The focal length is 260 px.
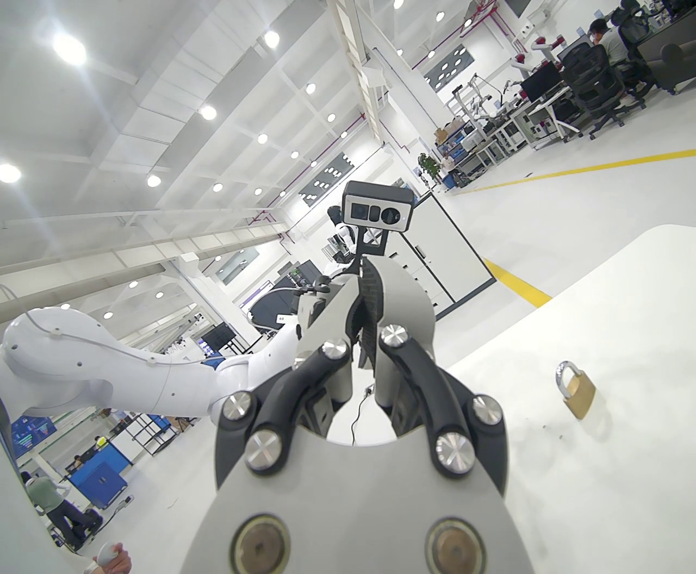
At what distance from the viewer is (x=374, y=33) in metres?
4.549

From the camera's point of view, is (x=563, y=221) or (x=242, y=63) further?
(x=242, y=63)

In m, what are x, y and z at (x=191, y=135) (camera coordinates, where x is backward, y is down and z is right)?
(-3.864, -2.176, -2.534)

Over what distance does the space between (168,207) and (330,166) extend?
378.4 cm

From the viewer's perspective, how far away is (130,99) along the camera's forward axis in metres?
2.853

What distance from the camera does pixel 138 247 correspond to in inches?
183.88

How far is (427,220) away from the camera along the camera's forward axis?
201.5cm

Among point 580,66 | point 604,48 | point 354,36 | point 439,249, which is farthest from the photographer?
point 354,36

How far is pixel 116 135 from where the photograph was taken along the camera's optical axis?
3006 mm

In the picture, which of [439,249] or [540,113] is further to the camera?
[540,113]

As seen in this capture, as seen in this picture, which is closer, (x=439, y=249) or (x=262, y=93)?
(x=439, y=249)

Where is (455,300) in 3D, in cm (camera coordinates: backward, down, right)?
(-216.9, 21.6, 85.9)

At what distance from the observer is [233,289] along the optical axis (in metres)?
5.967

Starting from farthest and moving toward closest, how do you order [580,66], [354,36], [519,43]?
[519,43] → [354,36] → [580,66]

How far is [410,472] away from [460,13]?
351.78 inches

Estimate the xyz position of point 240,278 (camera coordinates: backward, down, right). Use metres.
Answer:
(-6.026, 0.096, -2.663)

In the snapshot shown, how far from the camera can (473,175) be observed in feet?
19.513

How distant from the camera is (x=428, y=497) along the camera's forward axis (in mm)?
50

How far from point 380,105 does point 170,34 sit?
4.962 metres

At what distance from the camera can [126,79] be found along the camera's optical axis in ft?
8.485

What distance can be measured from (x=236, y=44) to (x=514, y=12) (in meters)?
6.565

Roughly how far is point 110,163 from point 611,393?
193.81 inches

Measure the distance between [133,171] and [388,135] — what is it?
17.803ft
